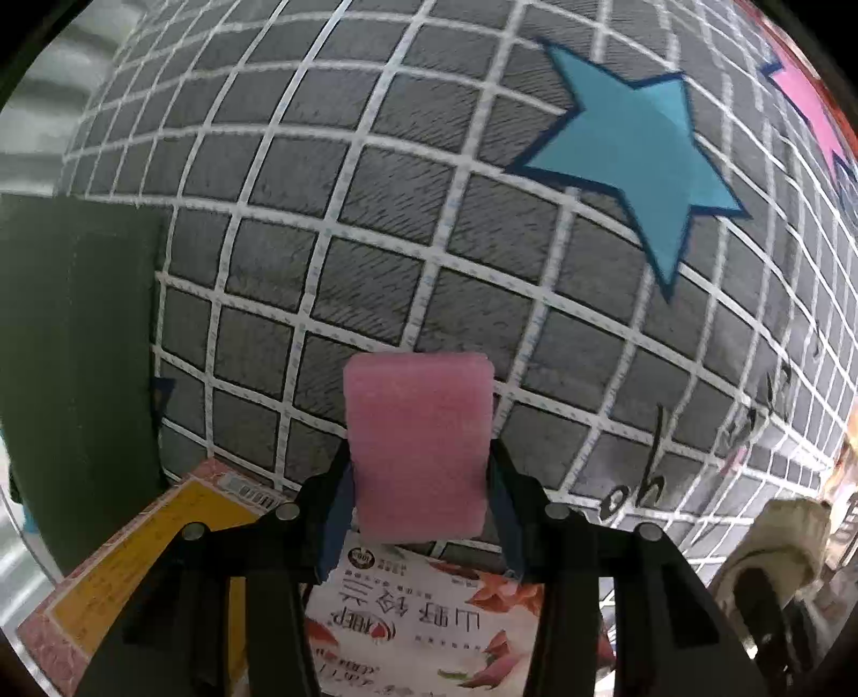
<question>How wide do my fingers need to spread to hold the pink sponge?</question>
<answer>approximately 45 mm</answer>
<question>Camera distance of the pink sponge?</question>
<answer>approximately 101 mm</answer>
